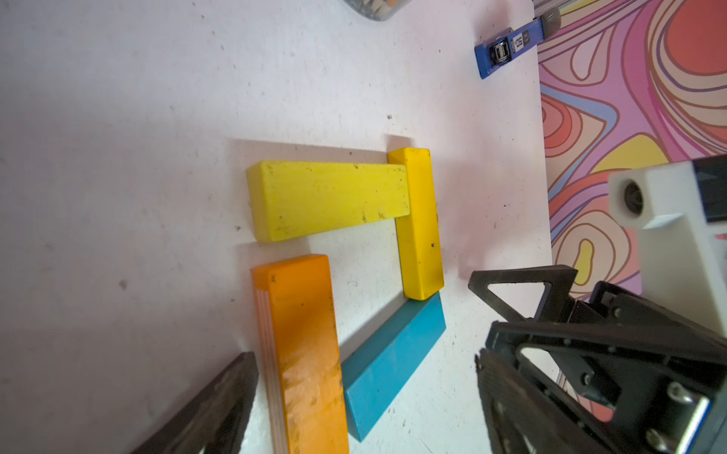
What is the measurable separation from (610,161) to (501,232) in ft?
1.232

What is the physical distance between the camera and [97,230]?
7.1cm

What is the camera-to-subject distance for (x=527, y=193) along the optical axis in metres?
0.394

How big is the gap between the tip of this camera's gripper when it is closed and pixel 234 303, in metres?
0.054

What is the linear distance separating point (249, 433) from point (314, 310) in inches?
1.94

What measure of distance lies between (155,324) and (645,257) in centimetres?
25.3

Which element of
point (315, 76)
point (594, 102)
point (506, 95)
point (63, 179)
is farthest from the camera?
point (594, 102)

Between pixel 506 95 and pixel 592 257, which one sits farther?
pixel 592 257

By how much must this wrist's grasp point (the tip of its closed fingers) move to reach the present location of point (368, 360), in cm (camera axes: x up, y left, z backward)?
(-1.5, -0.2, -3.4)

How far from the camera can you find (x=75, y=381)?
0.067m

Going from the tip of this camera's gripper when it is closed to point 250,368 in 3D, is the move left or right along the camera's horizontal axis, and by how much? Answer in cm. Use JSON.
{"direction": "left", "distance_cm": 4.2}

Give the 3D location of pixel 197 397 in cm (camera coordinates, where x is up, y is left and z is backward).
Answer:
(-4.6, 4.7, -7.1)

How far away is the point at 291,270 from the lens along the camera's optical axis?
0.324 ft

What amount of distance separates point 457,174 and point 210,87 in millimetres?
193

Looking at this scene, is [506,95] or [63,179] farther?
[506,95]

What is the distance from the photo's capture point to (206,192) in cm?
8.9

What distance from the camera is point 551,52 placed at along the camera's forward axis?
53.9 cm

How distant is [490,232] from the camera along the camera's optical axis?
0.279 metres

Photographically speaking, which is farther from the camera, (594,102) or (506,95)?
(594,102)

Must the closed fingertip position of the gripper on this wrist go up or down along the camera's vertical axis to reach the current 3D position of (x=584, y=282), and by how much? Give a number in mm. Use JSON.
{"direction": "down", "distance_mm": 66}

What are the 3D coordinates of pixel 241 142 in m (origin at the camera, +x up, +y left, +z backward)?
(0.029, 0.048, -0.097)

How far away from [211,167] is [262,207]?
22 mm

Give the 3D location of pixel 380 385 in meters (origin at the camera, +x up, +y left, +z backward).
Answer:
(-0.077, -0.008, -0.130)

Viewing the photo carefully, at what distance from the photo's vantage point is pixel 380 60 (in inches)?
6.18

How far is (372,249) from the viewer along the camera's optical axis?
0.482 feet

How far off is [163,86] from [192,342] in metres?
0.079

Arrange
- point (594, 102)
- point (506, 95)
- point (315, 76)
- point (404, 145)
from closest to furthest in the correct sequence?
point (315, 76) → point (404, 145) → point (506, 95) → point (594, 102)
